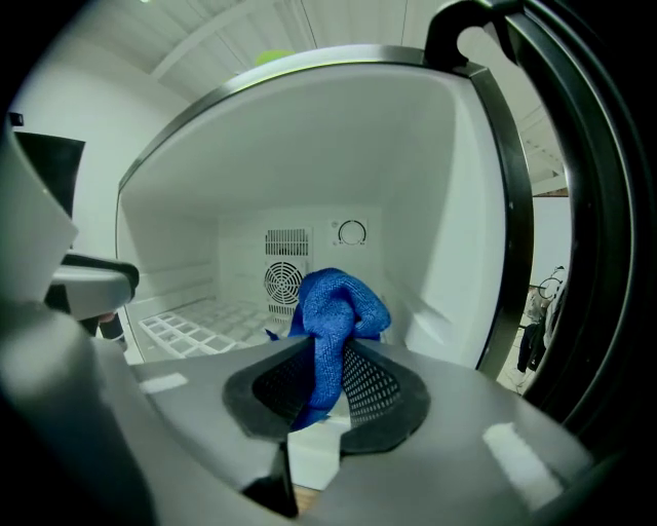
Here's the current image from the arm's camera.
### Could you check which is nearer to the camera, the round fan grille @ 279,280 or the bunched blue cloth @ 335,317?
the bunched blue cloth

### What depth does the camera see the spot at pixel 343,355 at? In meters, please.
around 0.096 meters

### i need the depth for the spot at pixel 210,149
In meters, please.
around 0.083 meters

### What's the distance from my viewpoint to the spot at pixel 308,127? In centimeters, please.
around 7.6 centimeters

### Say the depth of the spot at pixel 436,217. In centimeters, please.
around 7.1 centimeters

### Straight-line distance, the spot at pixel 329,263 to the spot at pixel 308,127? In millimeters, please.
around 207 millimeters

